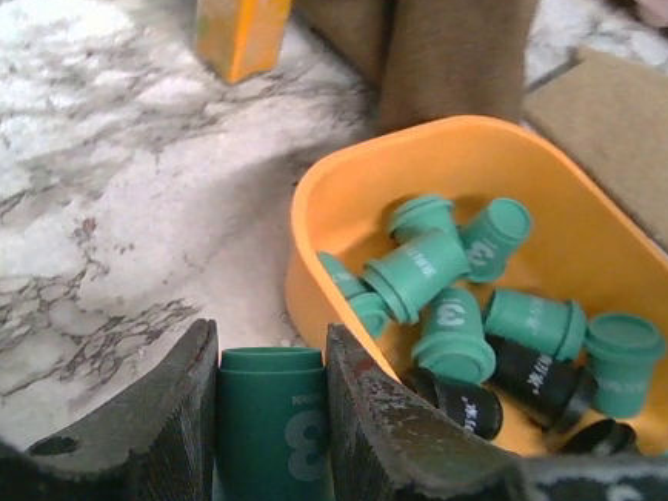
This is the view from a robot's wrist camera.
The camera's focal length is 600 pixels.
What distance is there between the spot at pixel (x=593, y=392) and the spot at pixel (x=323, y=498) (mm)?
192 millimeters
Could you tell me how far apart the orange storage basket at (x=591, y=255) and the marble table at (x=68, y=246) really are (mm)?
260 millimeters
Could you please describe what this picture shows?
A gripper holds a green cup-shaped item over a marble-patterned surface, beside an orange bin containing similar green items and some black ones.
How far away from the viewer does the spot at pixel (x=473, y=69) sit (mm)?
331 millimeters
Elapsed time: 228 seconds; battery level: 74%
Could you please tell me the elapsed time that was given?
The elapsed time is 228 seconds.
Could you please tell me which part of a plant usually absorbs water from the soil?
The roots
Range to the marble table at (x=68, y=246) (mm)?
280 millimeters
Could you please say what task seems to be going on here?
Moving small cup-shaped items
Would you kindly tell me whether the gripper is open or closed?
Closed around an object
